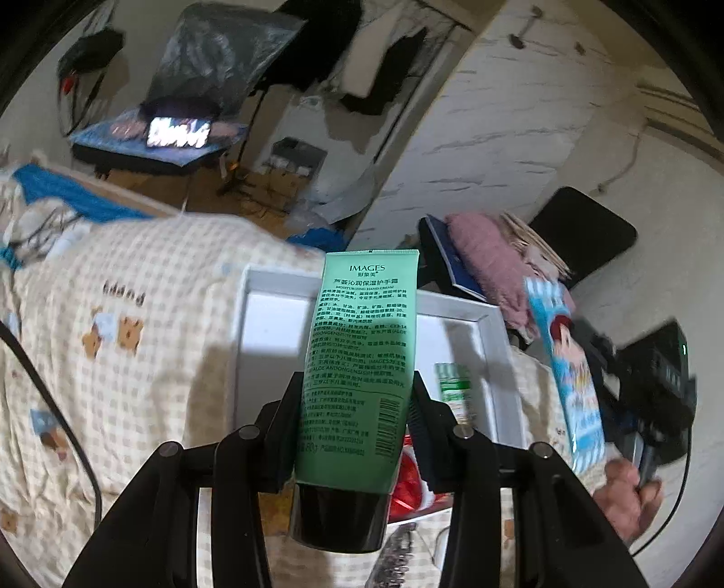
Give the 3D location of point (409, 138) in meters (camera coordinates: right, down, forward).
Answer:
(0.225, -0.697, 0.976)

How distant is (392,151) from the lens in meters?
1.151

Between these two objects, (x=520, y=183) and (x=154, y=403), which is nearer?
(x=154, y=403)

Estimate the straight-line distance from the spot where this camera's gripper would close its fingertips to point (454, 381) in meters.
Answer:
0.171

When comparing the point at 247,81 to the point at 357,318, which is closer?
the point at 357,318

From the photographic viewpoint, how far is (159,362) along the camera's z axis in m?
0.178

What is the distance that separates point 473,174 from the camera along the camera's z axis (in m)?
1.034

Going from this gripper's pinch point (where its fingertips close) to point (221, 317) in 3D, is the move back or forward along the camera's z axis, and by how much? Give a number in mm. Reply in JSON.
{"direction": "forward", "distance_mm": 75}

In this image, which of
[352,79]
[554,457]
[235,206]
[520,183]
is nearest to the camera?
[554,457]

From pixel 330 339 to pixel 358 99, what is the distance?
1337mm

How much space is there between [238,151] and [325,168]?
537 mm

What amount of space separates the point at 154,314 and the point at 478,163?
124.3 cm

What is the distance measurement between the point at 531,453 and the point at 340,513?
6.8cm

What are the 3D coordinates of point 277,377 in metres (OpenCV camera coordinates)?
(-0.060, 0.055, 0.208)

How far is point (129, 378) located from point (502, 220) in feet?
2.980

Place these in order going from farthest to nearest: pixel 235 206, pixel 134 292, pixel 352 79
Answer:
pixel 235 206, pixel 352 79, pixel 134 292

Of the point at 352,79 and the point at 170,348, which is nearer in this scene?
the point at 170,348

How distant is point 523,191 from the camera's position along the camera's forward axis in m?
1.043

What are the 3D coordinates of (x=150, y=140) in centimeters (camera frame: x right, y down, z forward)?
(-47.6, -39.1, 42.6)

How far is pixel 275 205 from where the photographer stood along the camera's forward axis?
1411mm

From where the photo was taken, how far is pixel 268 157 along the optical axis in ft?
4.018

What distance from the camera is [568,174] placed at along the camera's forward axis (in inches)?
34.15

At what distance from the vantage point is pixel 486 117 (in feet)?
2.811

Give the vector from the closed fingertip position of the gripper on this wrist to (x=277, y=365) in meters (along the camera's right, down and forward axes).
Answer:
(-0.061, 0.011, 0.082)

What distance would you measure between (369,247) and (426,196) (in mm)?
363

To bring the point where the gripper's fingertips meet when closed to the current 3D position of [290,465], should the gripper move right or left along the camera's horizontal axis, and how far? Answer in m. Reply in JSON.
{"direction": "left", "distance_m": 0.022}

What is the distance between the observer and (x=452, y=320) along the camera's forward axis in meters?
0.301
